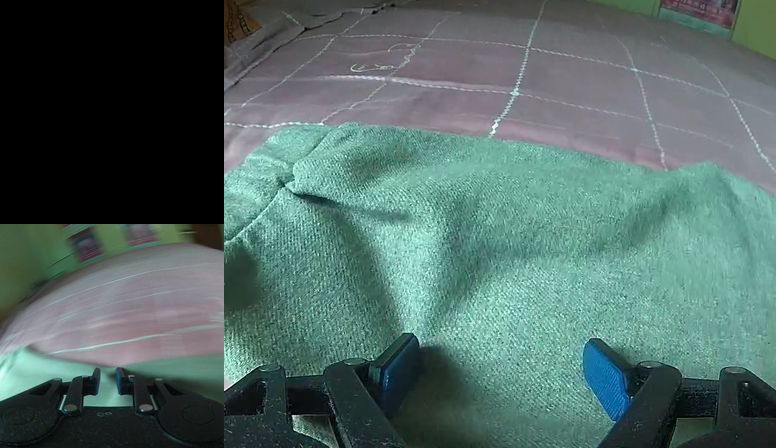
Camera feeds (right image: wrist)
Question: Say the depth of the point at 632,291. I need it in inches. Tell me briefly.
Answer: 7.3 in or so.

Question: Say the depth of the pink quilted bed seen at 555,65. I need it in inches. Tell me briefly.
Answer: 18.9 in or so.

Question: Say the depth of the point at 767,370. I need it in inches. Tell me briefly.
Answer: 6.2 in or so.

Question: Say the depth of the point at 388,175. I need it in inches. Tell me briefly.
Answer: 7.9 in or so.

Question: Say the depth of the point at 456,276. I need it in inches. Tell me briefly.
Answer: 6.8 in or so.

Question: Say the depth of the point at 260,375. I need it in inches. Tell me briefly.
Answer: 3.2 in or so.

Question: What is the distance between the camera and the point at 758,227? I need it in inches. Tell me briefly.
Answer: Somewhere near 9.5 in.

